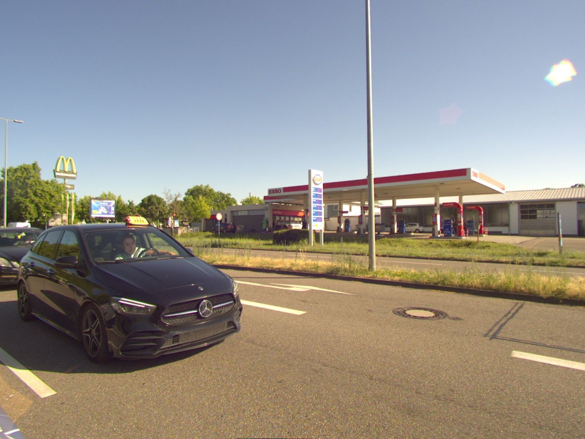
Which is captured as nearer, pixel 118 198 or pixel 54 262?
pixel 54 262

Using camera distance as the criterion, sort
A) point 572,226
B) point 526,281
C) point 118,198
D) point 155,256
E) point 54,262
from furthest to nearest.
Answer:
point 118,198
point 572,226
point 526,281
point 155,256
point 54,262

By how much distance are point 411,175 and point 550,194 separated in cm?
2891

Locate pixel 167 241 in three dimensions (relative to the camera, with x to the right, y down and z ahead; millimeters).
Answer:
(-1947, 340, 5569)

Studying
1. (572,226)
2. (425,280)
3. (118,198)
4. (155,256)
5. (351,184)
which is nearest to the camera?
(155,256)

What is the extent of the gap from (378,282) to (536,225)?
49.4 metres

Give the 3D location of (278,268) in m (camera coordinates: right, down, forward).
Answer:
(-0.43, 1.46, 11.18)

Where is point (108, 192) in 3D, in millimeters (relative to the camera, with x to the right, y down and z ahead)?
(-35971, -4998, 69188)

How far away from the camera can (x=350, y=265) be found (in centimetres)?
1021

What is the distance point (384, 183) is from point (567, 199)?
26.5 metres

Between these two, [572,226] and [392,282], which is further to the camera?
[572,226]

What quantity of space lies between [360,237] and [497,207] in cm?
2685

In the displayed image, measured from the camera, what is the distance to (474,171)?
32485 millimetres

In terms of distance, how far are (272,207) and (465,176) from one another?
95.8ft

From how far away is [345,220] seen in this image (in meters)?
65.7

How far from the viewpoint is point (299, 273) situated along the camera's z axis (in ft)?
34.4

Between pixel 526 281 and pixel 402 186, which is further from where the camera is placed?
pixel 402 186

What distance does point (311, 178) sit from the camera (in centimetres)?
3131

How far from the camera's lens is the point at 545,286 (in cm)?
737

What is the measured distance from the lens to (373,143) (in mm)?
10011

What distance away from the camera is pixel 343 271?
1009cm

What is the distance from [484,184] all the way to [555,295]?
3162cm

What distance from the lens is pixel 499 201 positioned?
5083cm
